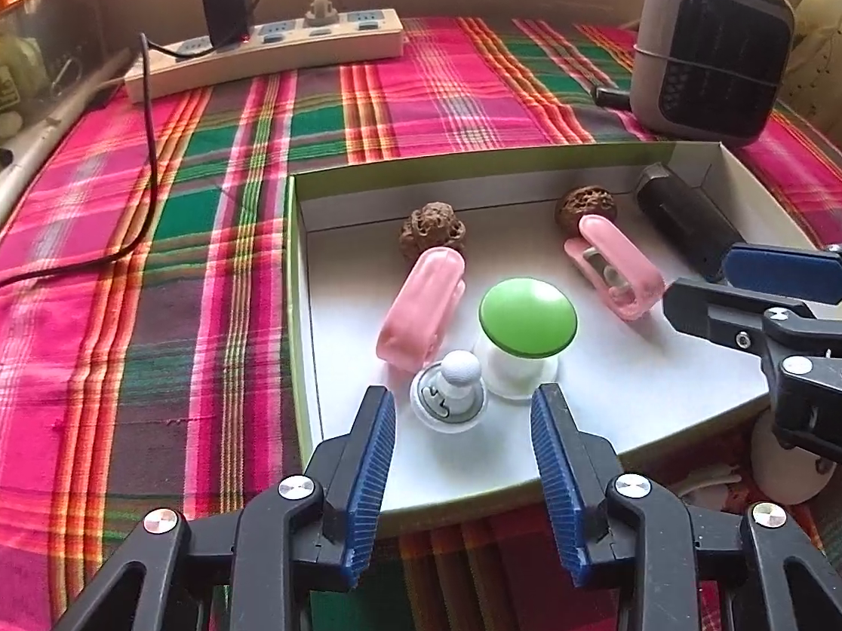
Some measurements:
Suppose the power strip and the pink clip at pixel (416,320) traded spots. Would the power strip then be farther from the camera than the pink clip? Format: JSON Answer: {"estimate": "no"}
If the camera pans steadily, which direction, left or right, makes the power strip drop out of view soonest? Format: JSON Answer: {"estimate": "right"}
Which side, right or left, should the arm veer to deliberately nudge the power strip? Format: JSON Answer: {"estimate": "left"}
